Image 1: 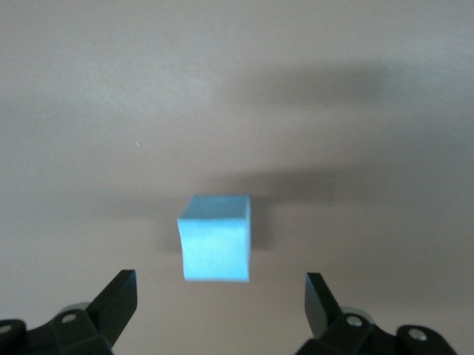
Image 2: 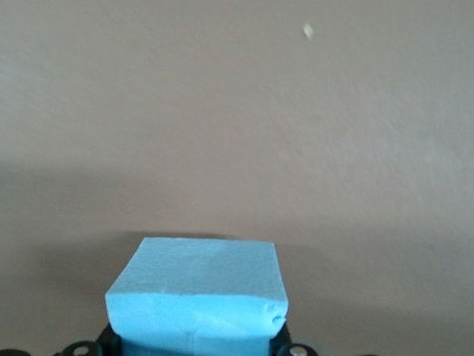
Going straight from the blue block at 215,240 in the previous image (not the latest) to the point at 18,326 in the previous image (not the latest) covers 15.4 cm.
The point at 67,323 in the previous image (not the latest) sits 10.3 cm from the camera.
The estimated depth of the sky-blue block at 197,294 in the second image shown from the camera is 12.1 cm.
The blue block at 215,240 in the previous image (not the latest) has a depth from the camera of 24.4 cm.
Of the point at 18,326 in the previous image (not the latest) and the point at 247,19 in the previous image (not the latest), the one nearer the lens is the point at 18,326 in the previous image (not the latest).
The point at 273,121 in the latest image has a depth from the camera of 20.4 cm.
